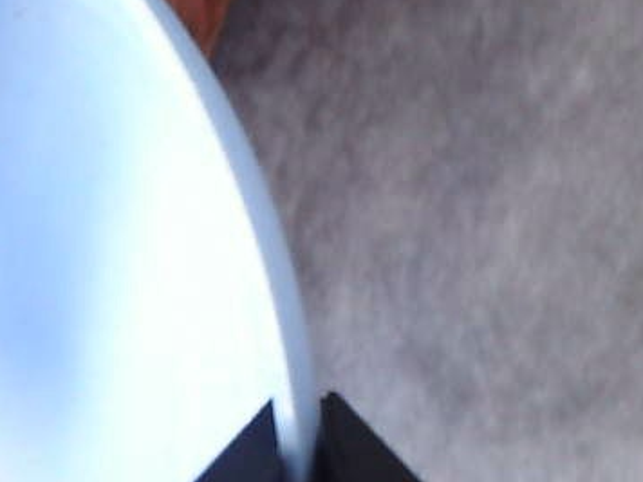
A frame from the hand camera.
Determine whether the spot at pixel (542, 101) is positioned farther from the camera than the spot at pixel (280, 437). Yes.
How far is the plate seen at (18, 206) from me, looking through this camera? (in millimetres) 168
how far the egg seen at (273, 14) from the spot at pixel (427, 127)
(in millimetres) Not in the image.
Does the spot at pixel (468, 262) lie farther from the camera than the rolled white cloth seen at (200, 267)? Rolled white cloth not visible.
